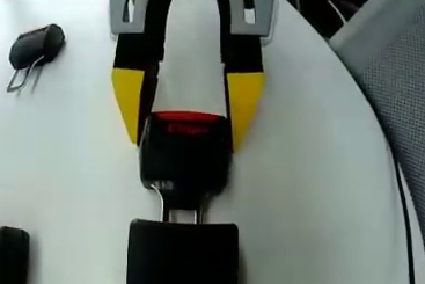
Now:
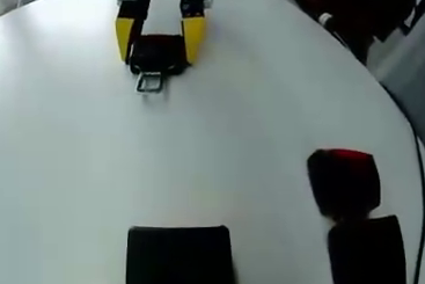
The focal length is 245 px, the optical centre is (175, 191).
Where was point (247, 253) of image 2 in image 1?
[50, 241]
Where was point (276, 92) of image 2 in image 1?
hidden
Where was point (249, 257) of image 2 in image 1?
[52, 246]
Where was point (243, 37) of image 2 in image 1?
hidden
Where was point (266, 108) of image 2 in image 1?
hidden
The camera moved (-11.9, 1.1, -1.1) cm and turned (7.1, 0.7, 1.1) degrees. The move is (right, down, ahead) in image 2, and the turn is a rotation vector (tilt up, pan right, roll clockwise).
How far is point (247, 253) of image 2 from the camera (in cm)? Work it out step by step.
In image 1: (50, 241)
Lens distortion: too large to triangulate
Depth ≈ 13.8 cm
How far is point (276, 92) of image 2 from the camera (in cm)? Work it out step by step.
In image 1: hidden, so can't triangulate
Depth ≈ 20.2 cm
